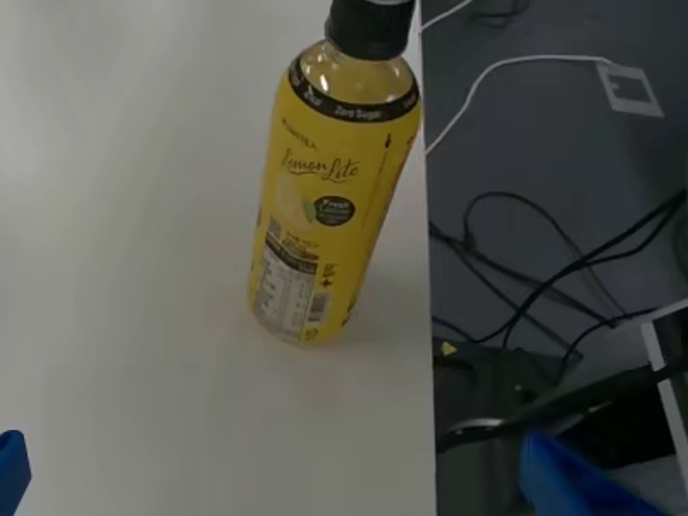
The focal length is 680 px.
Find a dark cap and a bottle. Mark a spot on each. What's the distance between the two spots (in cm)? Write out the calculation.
Dark cap: pixel (372, 14), depth ≈ 24.0 cm
Bottle: pixel (341, 133), depth ≈ 26.6 cm
Difference across the image ≈ 3.9 cm
Depth difference = 26.6 - 24.0 = 2.6 cm
Total distance = √(difference across the image² + depth difference²) = √(3.9² + 2.6²) = 4.7 cm
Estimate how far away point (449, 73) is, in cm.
184.9
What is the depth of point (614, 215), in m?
1.557
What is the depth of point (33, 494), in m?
0.319
